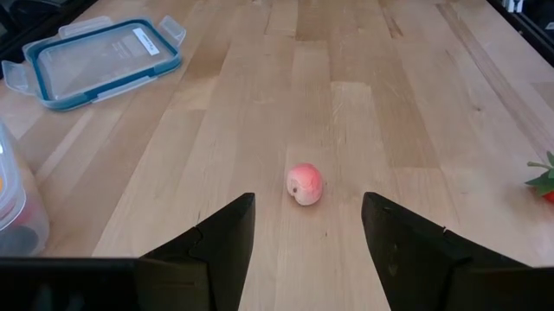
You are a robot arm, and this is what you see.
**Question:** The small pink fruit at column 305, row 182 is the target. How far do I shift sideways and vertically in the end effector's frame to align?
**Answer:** The gripper should go 9 mm to the right and 37 mm down.

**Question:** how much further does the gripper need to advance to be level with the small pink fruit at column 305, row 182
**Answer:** 103 mm ahead.

